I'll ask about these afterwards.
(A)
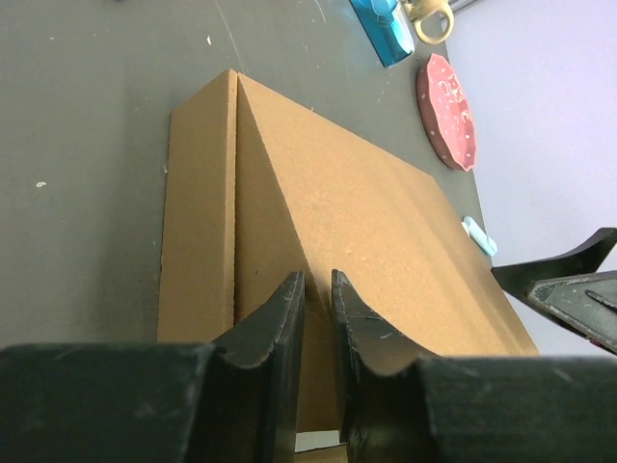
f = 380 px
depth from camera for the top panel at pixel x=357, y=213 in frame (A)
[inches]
about 8.2 inches
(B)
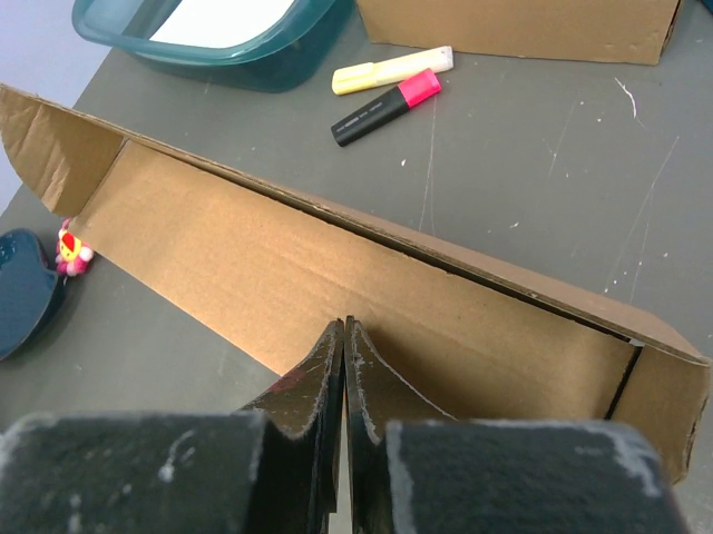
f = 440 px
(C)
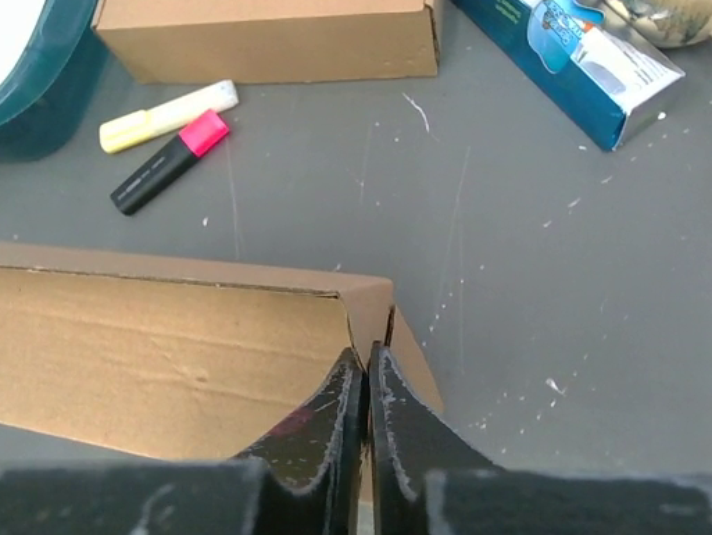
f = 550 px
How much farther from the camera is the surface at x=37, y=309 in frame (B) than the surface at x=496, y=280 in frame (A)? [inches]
4.6 inches
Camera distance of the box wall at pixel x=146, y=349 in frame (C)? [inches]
about 8.1 inches
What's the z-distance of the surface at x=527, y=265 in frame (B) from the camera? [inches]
about 12.5 inches
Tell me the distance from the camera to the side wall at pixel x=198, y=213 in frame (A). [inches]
about 7.5 inches
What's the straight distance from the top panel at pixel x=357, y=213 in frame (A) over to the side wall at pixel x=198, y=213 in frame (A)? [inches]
about 3.3 inches
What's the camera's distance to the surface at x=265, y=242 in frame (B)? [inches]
about 7.0 inches
